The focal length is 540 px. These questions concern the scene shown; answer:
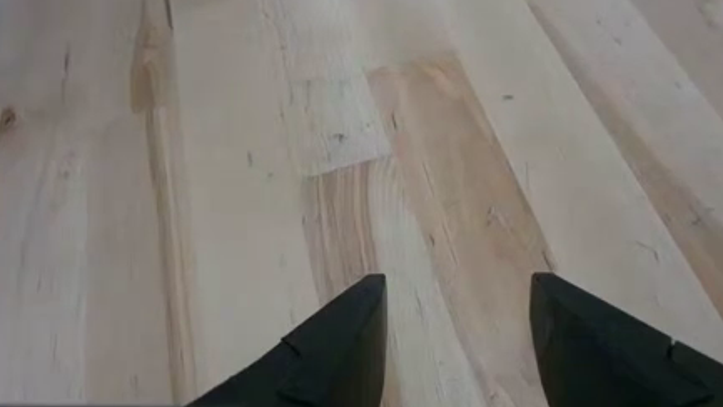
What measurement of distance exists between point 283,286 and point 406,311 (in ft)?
0.156

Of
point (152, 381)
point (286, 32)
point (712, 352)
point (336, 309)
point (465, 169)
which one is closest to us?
point (336, 309)

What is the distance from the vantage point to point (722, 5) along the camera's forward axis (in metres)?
0.236

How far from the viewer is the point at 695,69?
22.1 cm

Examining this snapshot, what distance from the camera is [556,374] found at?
8.8cm

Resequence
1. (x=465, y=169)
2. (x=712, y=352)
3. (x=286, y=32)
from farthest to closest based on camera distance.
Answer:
(x=286, y=32)
(x=465, y=169)
(x=712, y=352)

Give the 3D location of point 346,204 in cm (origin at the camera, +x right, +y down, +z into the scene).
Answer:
(-0.5, 0.0, 21.8)

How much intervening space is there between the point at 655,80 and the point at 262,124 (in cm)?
17.3

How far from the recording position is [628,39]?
9.26 inches

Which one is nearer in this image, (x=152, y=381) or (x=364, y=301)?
(x=364, y=301)

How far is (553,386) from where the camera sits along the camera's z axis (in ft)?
0.294

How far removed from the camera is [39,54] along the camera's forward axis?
29.5cm

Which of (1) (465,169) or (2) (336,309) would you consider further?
(1) (465,169)

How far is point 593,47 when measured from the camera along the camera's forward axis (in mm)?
236

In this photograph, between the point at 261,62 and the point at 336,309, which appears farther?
the point at 261,62

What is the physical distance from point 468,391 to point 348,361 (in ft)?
0.391

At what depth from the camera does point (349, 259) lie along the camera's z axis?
0.205 m

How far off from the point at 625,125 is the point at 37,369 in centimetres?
24.3

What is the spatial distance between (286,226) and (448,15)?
0.131m

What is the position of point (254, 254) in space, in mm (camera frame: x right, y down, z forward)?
(-41, 20, 213)

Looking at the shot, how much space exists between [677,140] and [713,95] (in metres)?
0.030

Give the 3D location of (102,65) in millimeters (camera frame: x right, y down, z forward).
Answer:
(-129, -69, 282)

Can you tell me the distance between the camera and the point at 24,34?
305 mm
